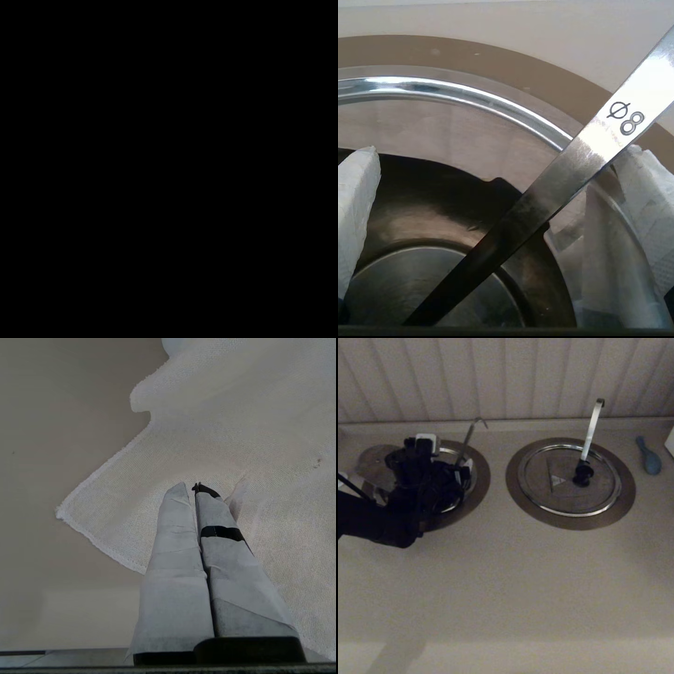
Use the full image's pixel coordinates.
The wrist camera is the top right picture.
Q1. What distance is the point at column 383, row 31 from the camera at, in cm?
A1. 20.0 centimetres

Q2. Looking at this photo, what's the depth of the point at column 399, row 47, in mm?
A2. 195 millimetres

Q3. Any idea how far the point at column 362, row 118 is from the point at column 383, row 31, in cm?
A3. 7.6 centimetres

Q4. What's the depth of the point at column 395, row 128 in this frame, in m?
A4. 0.168 metres

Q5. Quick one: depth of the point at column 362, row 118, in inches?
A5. 6.4 inches

